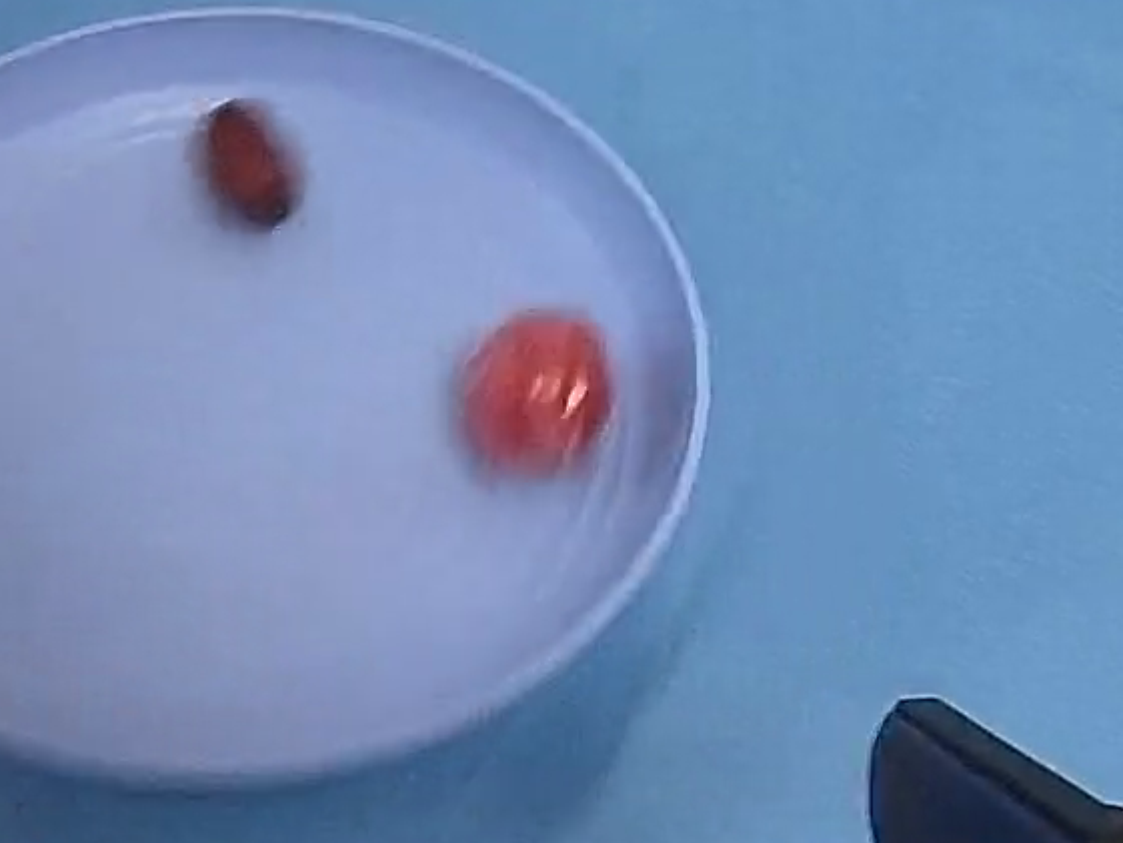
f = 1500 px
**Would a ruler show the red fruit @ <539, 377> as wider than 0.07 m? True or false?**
false

